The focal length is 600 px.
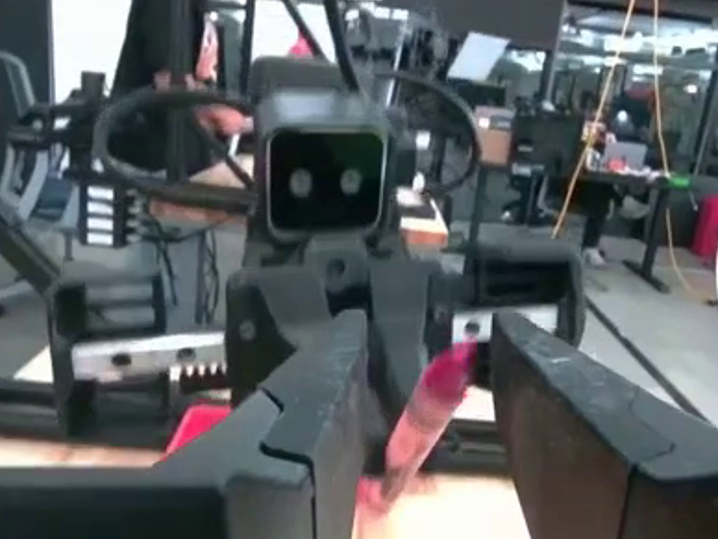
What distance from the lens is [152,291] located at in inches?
8.01

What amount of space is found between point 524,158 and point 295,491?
408.1cm

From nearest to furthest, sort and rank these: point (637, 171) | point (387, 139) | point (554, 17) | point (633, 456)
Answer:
1. point (633, 456)
2. point (387, 139)
3. point (637, 171)
4. point (554, 17)

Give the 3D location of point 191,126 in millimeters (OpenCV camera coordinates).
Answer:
(-488, -418, 1767)

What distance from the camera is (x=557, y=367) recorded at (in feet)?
0.269

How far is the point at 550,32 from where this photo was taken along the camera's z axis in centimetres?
437.5

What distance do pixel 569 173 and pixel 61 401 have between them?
4.038m

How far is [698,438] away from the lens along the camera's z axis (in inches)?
2.50

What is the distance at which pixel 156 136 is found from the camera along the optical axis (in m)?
1.788

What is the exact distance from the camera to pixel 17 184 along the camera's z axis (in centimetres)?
263.5

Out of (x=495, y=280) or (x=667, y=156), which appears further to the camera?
(x=667, y=156)

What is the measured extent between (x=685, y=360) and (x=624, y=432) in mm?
3454

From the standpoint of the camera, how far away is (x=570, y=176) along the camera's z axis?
3.875m

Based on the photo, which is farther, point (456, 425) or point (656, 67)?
point (656, 67)

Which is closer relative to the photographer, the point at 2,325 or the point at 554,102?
the point at 2,325

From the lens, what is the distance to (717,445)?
0.062 meters

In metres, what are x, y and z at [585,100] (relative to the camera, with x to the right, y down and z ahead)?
(1.750, -1.300, 4.521)

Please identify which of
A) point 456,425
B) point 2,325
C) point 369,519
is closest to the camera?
point 369,519

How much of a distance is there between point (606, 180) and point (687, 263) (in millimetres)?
1351

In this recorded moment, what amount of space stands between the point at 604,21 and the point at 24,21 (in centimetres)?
385.0

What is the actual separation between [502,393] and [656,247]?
4.734m

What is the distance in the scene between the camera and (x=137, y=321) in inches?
7.95

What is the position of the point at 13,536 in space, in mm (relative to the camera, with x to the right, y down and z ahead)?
(-20, 15, 35)
